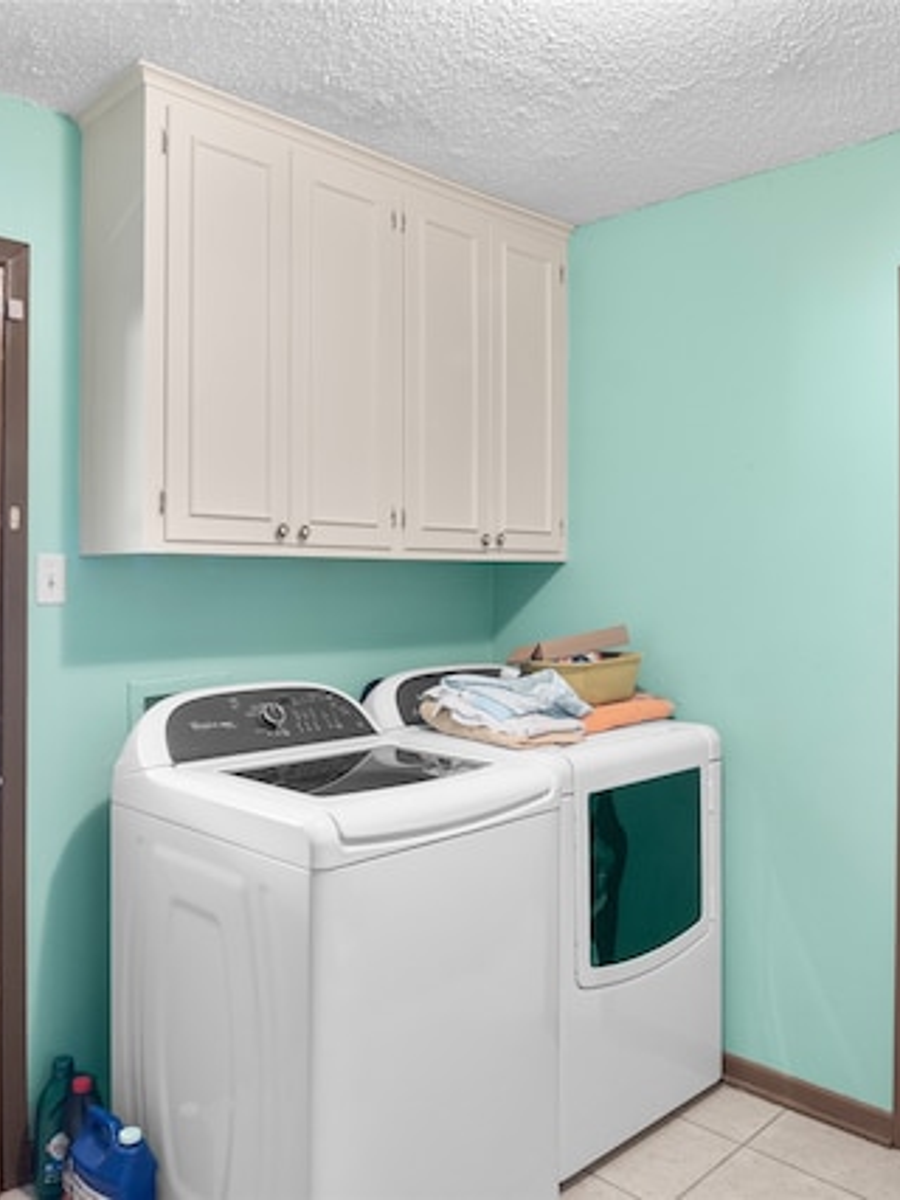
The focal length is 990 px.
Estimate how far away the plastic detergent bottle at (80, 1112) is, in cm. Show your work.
Opposite edges: (83, 1072), (72, 1146)
Actual span: about 16.0 cm
Span in pixels = sqrt((83 - 72)^2 + (1146 - 1072)^2) = 75 px
Distance from the camera = focal length * actual span / span in pixels = 990 * 16.0 / 75 = 211.2 cm
